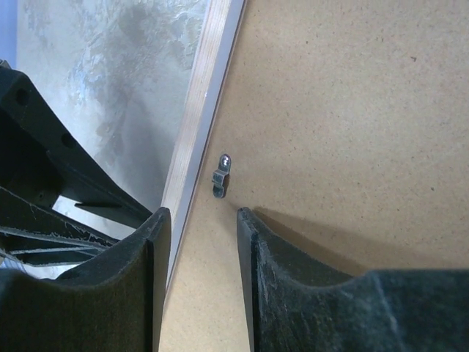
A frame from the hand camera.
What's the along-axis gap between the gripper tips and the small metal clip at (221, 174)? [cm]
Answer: 2
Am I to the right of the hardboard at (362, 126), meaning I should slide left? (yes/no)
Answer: No
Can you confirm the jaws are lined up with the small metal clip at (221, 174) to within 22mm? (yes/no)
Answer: Yes
